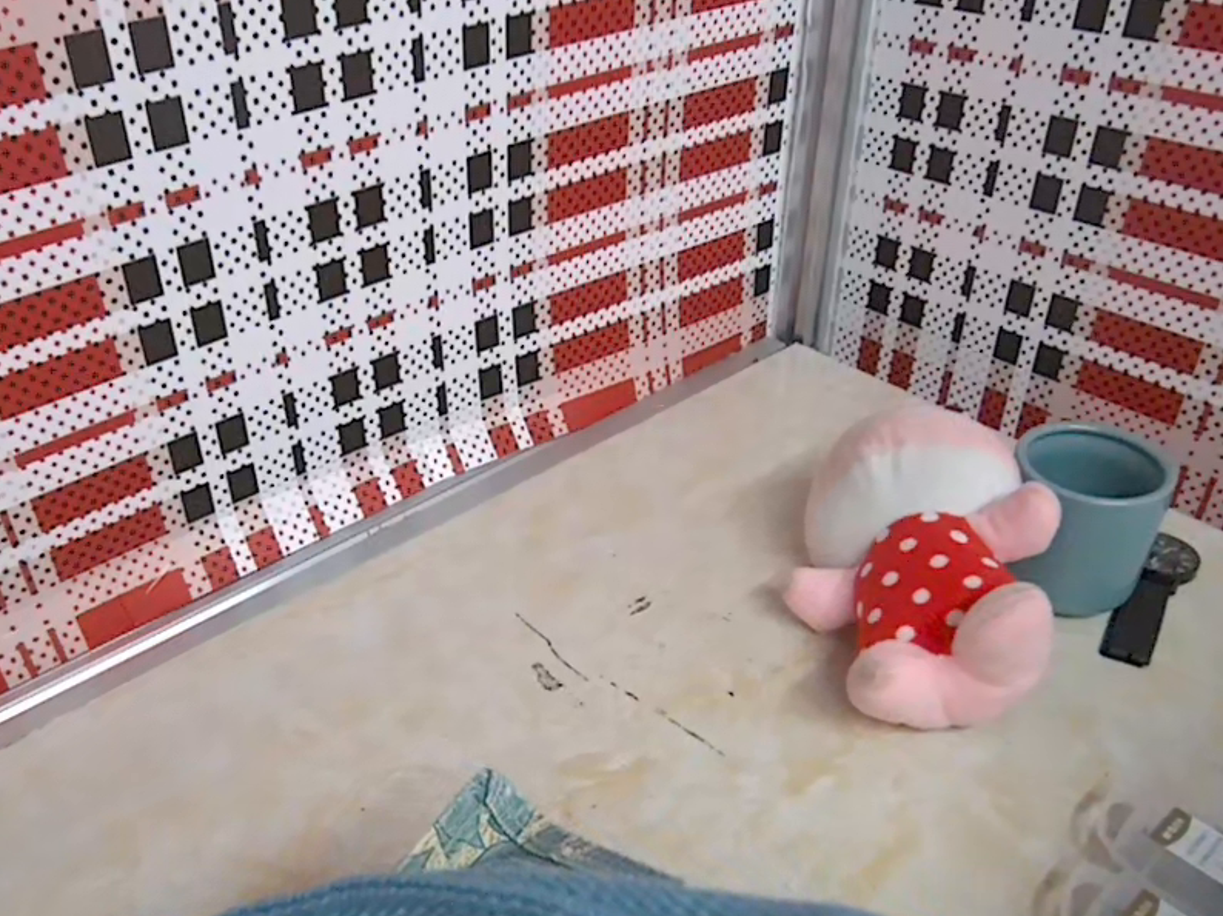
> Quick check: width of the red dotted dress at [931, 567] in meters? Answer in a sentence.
The estimated width of the red dotted dress at [931, 567] is 0.071 m.
